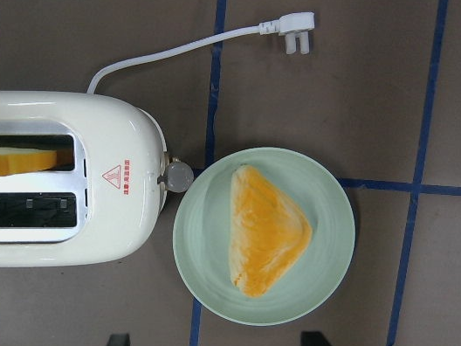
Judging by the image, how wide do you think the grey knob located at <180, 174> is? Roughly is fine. 1 in
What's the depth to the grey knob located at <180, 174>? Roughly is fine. 12 in
